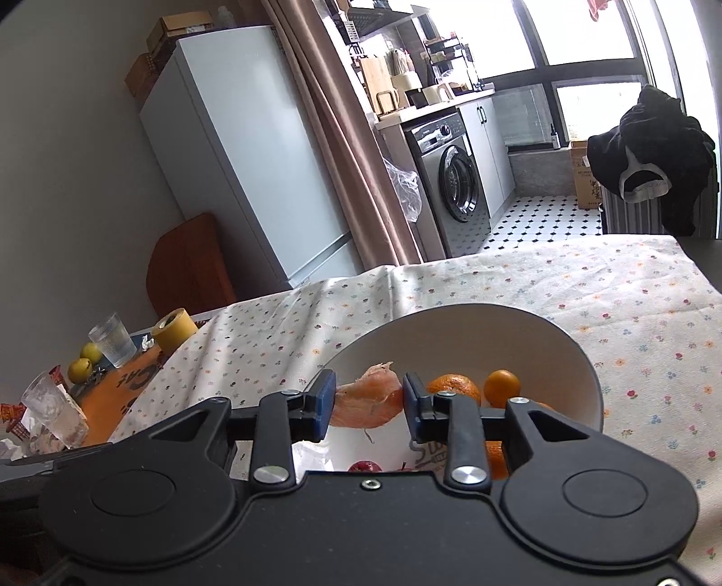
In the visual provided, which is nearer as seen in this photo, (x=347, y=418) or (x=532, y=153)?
(x=347, y=418)

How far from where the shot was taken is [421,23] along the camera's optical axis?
2048mm

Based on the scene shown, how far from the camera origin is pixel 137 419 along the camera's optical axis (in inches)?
13.73

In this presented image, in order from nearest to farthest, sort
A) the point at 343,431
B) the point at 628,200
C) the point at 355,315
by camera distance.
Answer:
the point at 343,431 → the point at 355,315 → the point at 628,200

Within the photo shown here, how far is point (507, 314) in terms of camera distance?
0.24 meters

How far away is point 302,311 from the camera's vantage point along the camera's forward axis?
45.2 centimetres

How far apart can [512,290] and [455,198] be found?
1512mm

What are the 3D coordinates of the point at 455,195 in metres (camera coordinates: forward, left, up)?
(1.695, -0.447, 0.540)

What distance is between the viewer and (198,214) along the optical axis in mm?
1113

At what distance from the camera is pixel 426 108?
1.46m

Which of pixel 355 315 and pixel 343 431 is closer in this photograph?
pixel 343 431

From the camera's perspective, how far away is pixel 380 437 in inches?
8.90

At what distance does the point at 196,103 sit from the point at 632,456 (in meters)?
1.09

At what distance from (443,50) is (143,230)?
7.911 ft

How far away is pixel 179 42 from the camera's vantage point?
0.64 m

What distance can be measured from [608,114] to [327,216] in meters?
2.24

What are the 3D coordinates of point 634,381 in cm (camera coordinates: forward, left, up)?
(17.6, -18.3, -5.9)

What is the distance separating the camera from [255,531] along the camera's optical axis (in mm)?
41

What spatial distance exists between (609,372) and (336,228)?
1058mm

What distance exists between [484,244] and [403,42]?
1.80 meters

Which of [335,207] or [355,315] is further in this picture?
[335,207]

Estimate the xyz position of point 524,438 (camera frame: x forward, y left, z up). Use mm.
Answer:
(67, -35, -33)

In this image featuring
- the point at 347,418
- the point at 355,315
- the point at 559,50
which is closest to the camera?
the point at 347,418
